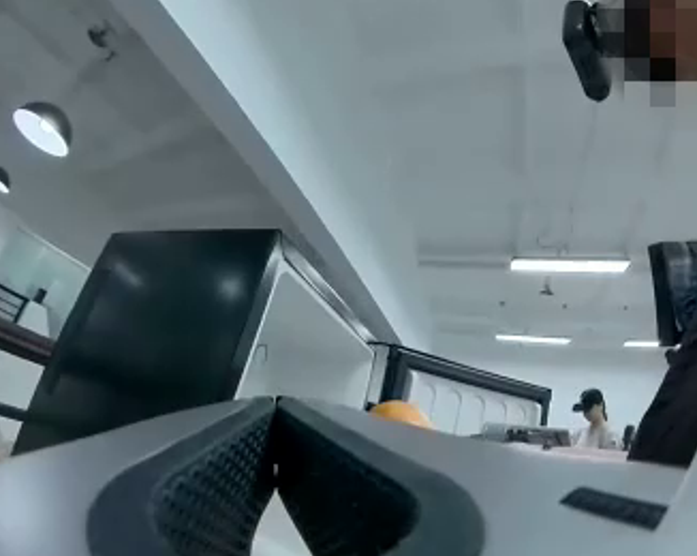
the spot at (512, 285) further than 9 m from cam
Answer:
nope
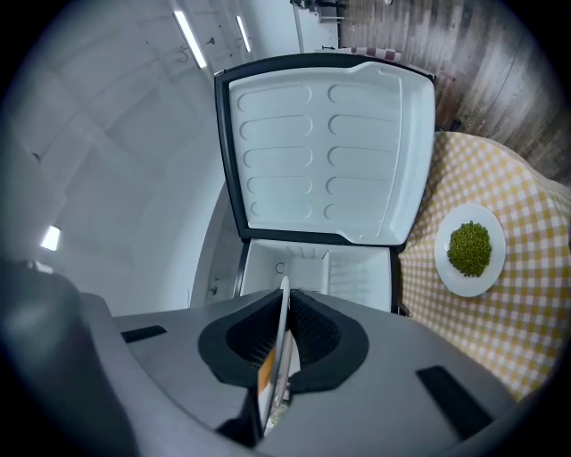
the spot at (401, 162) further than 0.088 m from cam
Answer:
yep
